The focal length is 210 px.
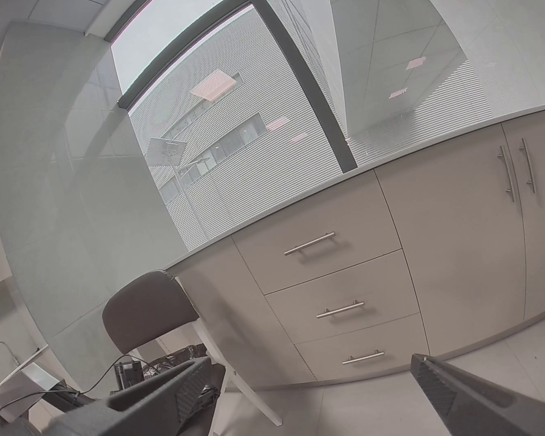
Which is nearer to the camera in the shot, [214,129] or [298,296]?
[298,296]

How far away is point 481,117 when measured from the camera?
67.2cm

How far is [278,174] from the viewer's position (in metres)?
1.05

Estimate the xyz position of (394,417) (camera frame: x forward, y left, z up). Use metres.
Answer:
(0.439, -0.398, -0.668)

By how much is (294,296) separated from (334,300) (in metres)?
0.12

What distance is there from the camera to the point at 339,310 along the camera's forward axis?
565 millimetres

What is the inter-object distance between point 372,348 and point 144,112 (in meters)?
1.85

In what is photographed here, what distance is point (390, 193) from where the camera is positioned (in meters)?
0.47

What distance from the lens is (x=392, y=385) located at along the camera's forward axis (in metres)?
0.57

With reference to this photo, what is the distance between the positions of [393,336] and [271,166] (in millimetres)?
902

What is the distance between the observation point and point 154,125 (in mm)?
1300

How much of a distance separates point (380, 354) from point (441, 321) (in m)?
0.23

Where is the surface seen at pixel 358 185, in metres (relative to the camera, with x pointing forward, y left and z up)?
(0.493, -0.208, 0.083)

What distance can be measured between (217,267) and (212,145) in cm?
74.0

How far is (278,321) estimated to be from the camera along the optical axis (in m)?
0.67

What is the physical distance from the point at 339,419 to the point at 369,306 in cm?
49.6

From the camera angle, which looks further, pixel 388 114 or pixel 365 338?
pixel 388 114

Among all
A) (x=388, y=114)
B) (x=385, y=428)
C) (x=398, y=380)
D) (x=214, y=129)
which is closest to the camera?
(x=385, y=428)

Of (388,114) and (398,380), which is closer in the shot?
(398,380)

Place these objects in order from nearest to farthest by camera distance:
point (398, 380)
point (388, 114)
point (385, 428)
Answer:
point (385, 428)
point (398, 380)
point (388, 114)

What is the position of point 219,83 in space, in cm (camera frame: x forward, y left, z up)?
(106.4, 30.1, 72.6)

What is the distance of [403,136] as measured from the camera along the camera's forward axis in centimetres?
82.8

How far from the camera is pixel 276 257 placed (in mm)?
614
